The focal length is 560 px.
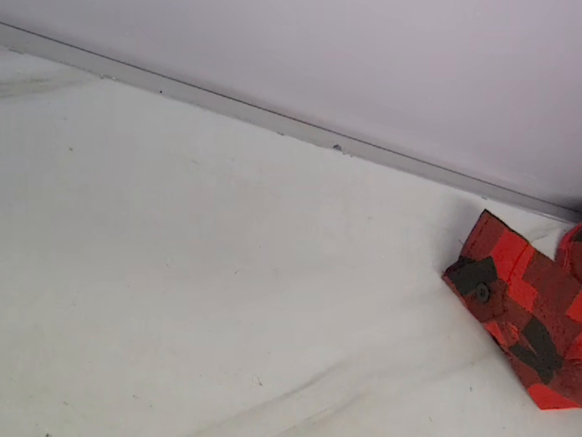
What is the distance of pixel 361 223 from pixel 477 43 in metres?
0.132

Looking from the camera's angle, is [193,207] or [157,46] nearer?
[193,207]

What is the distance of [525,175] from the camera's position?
490mm

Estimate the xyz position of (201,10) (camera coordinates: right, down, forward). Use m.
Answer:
(-0.059, -0.122, 0.387)

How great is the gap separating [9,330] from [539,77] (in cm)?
37.1

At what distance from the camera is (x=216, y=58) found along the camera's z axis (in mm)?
419

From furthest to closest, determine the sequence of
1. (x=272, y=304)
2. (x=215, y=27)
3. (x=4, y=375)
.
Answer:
(x=215, y=27)
(x=272, y=304)
(x=4, y=375)

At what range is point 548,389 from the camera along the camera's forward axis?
377 mm

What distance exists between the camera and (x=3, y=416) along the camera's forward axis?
27.3 centimetres

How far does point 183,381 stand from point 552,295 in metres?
0.261

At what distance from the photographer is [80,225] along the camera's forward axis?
0.337 metres

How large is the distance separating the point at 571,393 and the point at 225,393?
9.53 inches

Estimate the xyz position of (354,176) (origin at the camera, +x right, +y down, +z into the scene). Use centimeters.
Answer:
(4.6, -2.6, 42.6)

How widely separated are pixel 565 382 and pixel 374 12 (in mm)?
264

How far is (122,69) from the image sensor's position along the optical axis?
0.407 meters

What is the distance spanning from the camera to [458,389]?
0.371m

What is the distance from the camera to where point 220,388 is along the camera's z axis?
31.7 centimetres

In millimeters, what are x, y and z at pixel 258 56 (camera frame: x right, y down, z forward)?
(-23, -102, 413)

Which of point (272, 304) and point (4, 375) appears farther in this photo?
point (272, 304)

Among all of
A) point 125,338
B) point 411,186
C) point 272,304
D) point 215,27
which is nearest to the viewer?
point 125,338

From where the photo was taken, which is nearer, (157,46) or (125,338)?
(125,338)

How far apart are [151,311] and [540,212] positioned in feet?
1.098

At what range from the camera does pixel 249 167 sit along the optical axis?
1.308 feet
